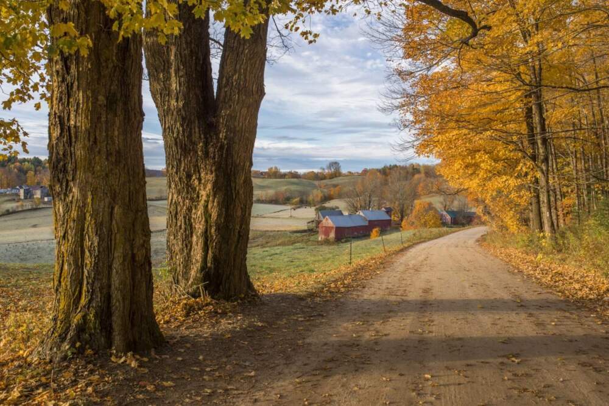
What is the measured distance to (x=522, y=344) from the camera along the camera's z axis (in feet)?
19.3

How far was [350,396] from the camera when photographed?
4.30 metres

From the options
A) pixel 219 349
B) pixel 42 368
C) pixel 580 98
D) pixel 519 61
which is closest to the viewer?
pixel 42 368

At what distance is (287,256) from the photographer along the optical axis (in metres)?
34.0

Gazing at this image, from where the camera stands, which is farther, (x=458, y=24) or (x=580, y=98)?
(x=580, y=98)

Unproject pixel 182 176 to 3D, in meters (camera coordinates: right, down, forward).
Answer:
(-2.20, -0.48, 7.64)

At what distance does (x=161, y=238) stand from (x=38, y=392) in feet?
130

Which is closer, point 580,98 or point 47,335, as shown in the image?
point 47,335

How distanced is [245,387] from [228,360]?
0.78 m

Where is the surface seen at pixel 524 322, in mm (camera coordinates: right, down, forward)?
(3652, 1990, 7039)

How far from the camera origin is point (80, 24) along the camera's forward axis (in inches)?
182

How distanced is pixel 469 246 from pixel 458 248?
236cm

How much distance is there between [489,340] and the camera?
609 centimetres

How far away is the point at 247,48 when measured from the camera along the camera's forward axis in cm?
752

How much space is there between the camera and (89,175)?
4.67 m

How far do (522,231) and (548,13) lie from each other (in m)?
14.8

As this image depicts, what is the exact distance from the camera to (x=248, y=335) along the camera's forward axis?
6188 mm

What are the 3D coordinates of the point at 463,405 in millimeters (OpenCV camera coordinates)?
(1545, 1962, 4117)

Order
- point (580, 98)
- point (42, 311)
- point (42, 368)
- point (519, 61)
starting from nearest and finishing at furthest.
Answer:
point (42, 368), point (42, 311), point (519, 61), point (580, 98)

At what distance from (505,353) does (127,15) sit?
6008 millimetres

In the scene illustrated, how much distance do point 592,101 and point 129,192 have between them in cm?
1641

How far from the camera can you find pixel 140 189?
16.7ft
